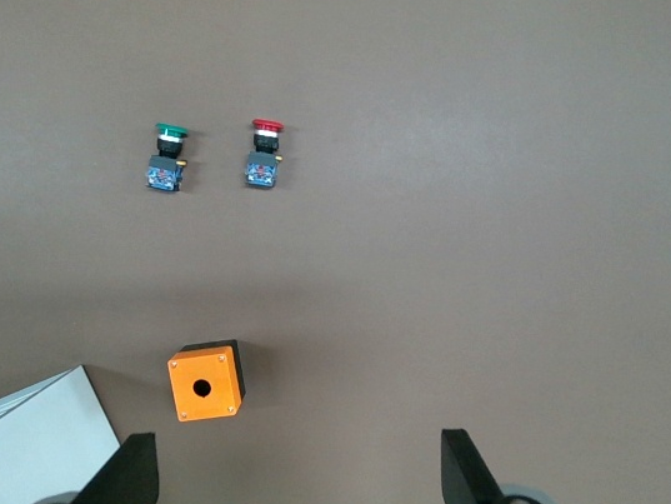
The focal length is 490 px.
Prompt: Please report the distance between the lens and the spot at pixel <220, 354>.
Response: approx. 57.1 centimetres

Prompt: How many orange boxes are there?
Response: Just one

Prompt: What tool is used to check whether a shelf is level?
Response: A spirit level

Prompt: What is the depth value of the spot at pixel <525, 105>?
Response: approx. 59.6 centimetres

Prompt: How far away does the table at <300, 479> sit from the point where this was shot?
Response: approx. 65.0 centimetres

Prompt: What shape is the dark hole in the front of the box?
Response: Round

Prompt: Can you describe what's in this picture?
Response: Seen from above, a green-topped part and a red-topped part, both with blue bases, lie on a plain grey-brown surface with an orange and black box, a pale flat-sided object at the lower left and dark gripper fingers at the bottom edge.

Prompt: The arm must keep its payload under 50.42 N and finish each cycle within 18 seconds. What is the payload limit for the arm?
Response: The payload must stay under 50.42 N.

